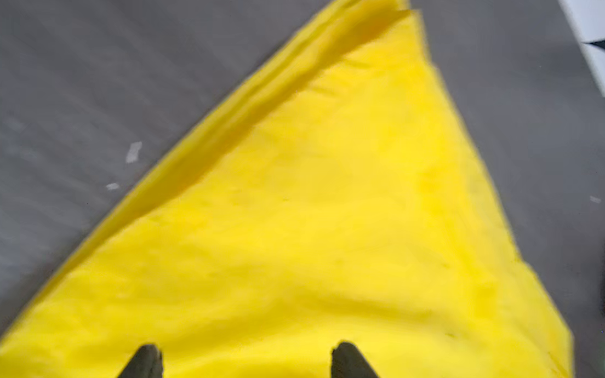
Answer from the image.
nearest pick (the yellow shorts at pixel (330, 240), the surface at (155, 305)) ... The surface at (155, 305)
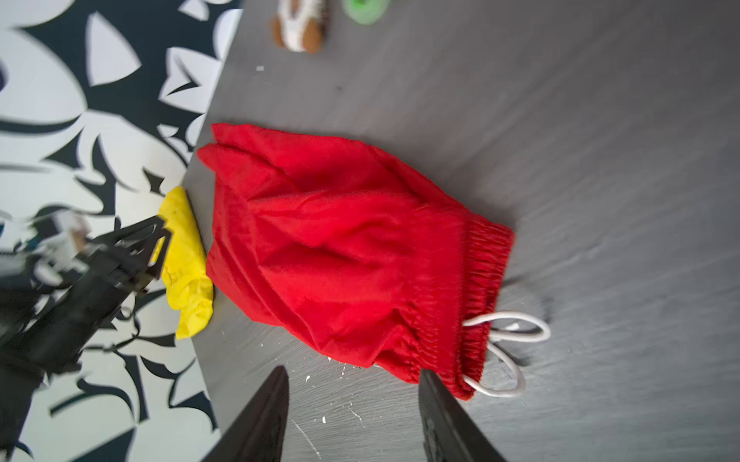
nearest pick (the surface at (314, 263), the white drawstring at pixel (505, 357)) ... The white drawstring at pixel (505, 357)
